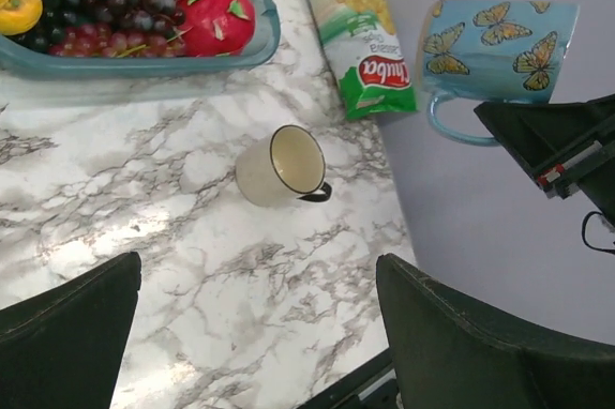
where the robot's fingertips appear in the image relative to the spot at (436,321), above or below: above
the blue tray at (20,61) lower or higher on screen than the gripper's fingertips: higher
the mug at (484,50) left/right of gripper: right
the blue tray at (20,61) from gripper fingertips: 32.3cm
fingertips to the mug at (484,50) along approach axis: 24.3cm
